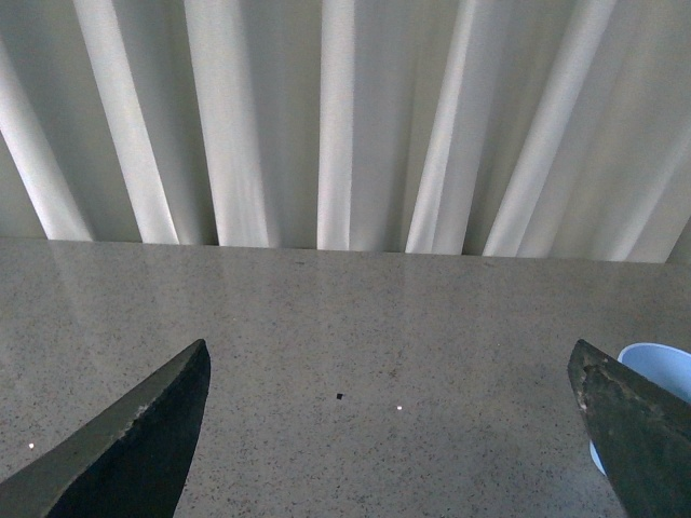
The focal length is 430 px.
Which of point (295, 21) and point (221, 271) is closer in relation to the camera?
point (295, 21)

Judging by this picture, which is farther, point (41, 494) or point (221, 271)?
point (221, 271)

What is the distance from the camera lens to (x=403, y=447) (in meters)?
0.376

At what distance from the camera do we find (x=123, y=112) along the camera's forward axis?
0.546 metres

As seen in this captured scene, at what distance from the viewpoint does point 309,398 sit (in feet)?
1.375

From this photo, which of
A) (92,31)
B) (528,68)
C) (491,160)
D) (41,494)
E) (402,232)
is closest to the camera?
(41,494)

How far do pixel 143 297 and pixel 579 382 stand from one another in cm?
55.5

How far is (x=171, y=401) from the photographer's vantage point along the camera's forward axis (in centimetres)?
8.0

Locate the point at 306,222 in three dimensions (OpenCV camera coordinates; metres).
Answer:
(-0.062, -0.067, 0.678)

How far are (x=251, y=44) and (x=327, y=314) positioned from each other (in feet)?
1.093

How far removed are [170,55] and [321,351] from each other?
0.414m

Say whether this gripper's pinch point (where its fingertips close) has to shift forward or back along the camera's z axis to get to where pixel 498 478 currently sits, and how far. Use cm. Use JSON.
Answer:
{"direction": "forward", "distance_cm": 25.2}

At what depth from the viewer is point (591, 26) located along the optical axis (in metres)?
0.464

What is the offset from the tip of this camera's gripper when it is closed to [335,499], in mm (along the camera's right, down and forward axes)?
(-17, 162, 234)

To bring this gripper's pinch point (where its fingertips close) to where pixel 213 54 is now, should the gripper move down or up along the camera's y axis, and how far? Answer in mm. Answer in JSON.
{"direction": "up", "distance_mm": 269}

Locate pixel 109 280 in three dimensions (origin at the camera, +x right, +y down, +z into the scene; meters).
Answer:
(-0.323, 0.020, 0.586)

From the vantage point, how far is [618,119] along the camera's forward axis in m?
0.568

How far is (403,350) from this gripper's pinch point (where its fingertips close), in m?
0.393

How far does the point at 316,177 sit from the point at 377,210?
0.103 meters

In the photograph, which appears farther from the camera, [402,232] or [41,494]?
[402,232]

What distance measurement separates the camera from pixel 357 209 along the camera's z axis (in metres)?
0.630

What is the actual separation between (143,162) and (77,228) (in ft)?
0.600

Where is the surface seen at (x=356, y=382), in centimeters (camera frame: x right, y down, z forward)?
(1.2, 12.0, 44.0)

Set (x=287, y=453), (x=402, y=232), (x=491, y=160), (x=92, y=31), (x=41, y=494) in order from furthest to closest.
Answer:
(x=402, y=232)
(x=491, y=160)
(x=92, y=31)
(x=287, y=453)
(x=41, y=494)

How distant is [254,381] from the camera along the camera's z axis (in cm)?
43.6

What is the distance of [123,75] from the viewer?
51.2 centimetres

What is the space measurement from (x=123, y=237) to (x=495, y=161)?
0.596 metres
